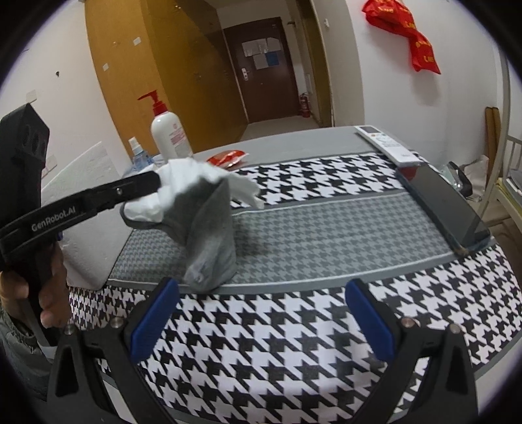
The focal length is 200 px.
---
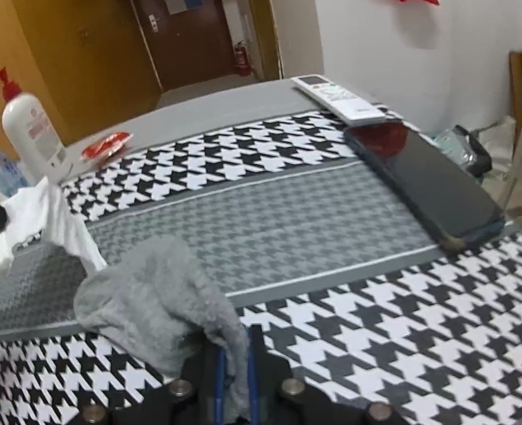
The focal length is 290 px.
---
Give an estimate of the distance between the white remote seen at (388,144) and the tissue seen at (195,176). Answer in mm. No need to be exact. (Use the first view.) 326
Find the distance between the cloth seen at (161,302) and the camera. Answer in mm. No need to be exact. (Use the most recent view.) 131
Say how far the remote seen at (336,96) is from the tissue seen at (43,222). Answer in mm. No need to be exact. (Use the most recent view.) 325
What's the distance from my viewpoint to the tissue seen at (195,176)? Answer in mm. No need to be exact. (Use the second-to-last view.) 154
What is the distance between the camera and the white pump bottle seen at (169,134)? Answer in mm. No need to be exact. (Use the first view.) 310
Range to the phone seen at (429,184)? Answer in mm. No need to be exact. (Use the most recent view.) 193
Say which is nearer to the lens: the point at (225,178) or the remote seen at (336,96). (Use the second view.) point at (225,178)
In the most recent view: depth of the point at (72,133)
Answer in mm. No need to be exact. 1228
